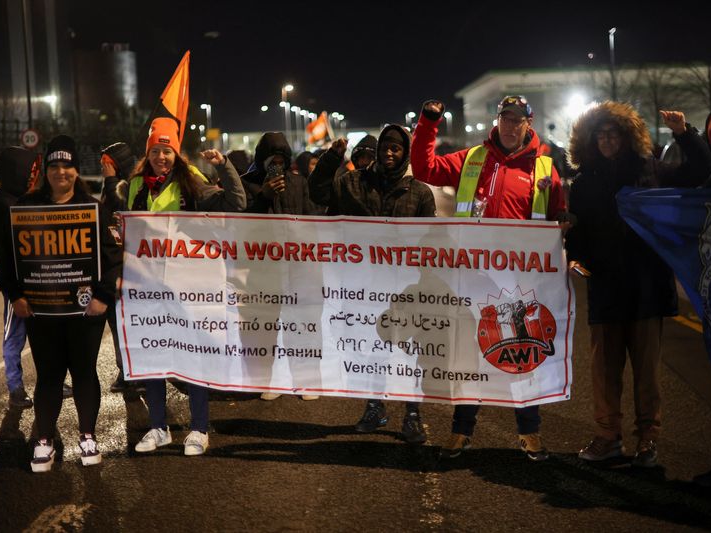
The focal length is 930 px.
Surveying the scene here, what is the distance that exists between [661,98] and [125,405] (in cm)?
6288

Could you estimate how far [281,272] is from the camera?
232 inches

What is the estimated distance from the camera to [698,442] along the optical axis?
5814mm

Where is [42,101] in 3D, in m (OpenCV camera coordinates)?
(-19.49, -10.28, 57.97)

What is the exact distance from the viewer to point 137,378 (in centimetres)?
594

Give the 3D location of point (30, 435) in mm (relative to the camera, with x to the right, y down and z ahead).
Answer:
(-2194, 1141, 6285)

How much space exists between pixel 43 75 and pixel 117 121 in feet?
24.5

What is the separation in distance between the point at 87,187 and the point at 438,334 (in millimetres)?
2355

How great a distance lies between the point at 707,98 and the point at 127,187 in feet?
171

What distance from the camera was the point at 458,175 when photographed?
19.6 ft

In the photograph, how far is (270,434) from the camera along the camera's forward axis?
6225 millimetres

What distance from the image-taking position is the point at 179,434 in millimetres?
6269

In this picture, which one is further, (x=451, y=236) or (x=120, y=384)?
(x=120, y=384)

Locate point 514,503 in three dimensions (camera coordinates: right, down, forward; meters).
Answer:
(0.84, 1.25, 4.86)

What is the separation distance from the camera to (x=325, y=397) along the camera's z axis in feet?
23.9

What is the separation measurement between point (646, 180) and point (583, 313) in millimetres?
5568

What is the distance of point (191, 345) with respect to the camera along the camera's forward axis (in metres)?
5.95

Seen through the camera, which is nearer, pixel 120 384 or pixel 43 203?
pixel 43 203

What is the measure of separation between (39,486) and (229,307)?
5.06 ft

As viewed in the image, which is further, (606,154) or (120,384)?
(120,384)

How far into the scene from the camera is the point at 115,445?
6006mm
